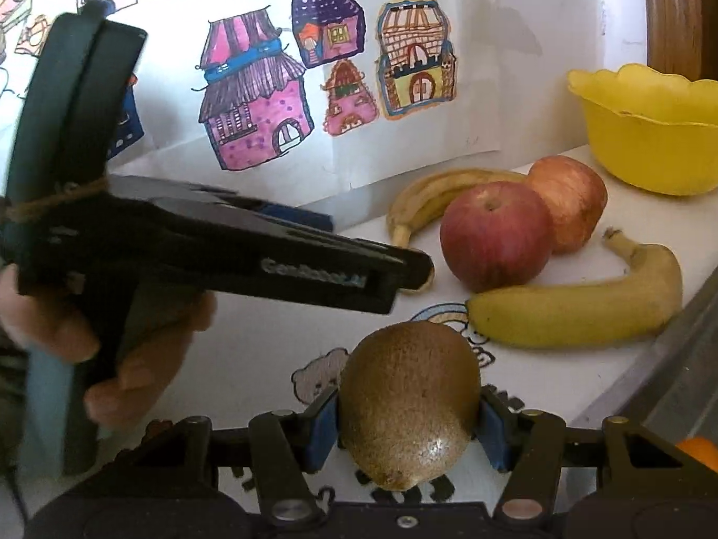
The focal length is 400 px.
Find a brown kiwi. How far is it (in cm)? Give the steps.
Position in the image: (410, 381)
Edges: (338, 402), (477, 409)
Size in the image = sqrt((477 - 338)^2 + (409 - 402)^2) = 139 px
Actual size: about 4.3 cm
Depth = focal length * actual size / size in the image = 400 * 4.3 / 139 = 12.4 cm
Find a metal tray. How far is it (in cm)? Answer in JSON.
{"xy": [685, 391], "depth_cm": 15.6}
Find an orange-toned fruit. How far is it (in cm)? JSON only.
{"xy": [699, 448], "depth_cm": 10.6}
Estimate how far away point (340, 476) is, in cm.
15.0
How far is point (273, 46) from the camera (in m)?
0.217
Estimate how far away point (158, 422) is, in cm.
17.6
